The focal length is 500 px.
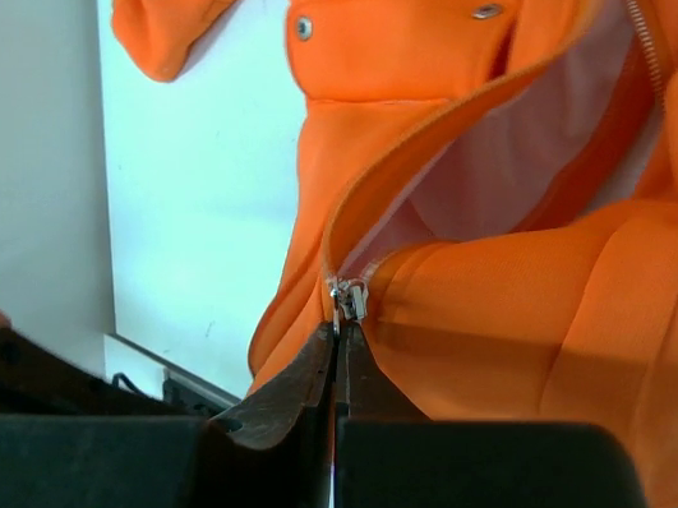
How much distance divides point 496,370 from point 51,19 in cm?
77.0

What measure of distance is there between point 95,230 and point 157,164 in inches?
8.43

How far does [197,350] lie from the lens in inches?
22.96

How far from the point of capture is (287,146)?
1.429 feet

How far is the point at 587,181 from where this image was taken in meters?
0.258

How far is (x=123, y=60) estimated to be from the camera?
652 mm

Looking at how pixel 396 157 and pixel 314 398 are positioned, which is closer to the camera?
pixel 314 398

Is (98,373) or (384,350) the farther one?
(98,373)

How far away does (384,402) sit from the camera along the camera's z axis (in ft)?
0.277

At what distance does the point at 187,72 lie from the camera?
54.2 centimetres

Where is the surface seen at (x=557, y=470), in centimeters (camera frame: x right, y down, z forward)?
(1.4, 1.4, 3.0)

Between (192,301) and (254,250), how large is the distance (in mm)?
142

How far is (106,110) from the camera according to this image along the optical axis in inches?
27.68

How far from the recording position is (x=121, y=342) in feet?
2.384

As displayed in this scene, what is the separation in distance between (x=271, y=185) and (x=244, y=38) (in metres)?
0.138

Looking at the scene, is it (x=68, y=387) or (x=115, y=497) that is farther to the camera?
(x=68, y=387)

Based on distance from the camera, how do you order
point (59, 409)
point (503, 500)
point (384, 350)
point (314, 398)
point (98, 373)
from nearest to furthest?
1. point (503, 500)
2. point (314, 398)
3. point (384, 350)
4. point (59, 409)
5. point (98, 373)

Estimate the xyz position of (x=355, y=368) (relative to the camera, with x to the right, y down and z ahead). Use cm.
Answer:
(0.3, 2.3, 10.2)

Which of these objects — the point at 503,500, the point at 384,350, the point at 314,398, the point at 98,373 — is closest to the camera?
the point at 503,500

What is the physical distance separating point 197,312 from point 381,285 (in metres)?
0.455

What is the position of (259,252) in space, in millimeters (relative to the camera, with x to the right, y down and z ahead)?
(-74, -2, 478)

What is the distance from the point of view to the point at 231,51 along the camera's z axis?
483 mm
